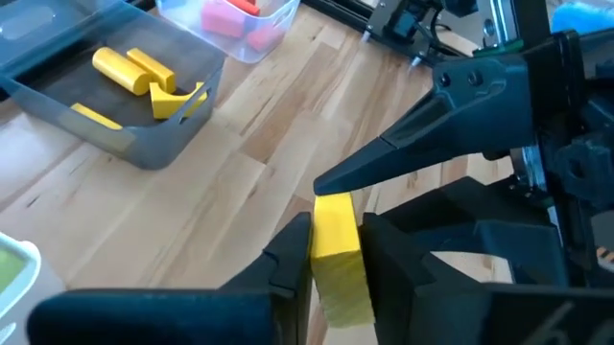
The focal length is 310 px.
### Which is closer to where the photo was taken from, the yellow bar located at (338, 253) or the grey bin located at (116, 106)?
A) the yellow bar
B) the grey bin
A

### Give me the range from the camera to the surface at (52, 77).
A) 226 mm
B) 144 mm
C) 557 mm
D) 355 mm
D

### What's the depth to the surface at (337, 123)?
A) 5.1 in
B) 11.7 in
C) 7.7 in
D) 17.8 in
D

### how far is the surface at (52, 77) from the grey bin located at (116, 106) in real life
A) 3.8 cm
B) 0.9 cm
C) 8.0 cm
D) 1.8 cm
C

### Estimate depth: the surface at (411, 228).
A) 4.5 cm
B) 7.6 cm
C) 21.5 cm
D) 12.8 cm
D

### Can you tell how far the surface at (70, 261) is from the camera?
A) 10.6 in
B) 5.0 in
A

